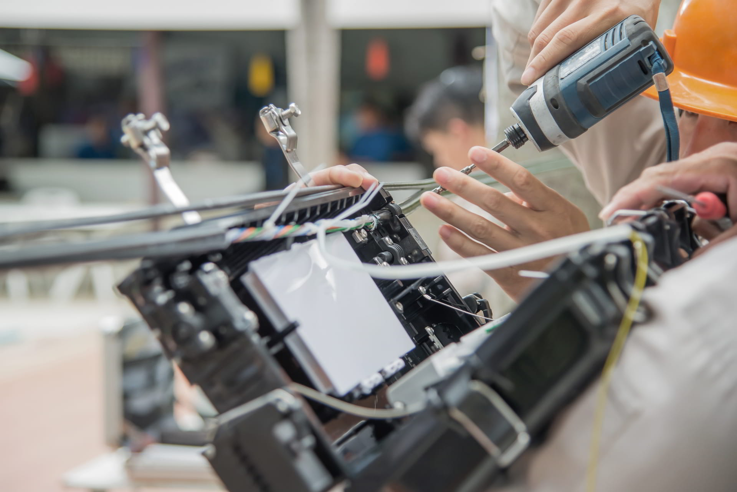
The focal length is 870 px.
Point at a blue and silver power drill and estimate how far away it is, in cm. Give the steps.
Position in the image: (585, 86)
Edge pixels: (437, 192), (656, 37)
Size in pixels = sqrt((656 - 437)**2 + (192 - 37)**2) = 268 px
Real size ~ 19.1 cm
Distance = focal length * real size / size in pixels = 870 * 19.1 / 268 = 62.0 cm
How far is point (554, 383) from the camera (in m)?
0.462
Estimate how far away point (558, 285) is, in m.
0.452
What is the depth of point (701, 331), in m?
0.450
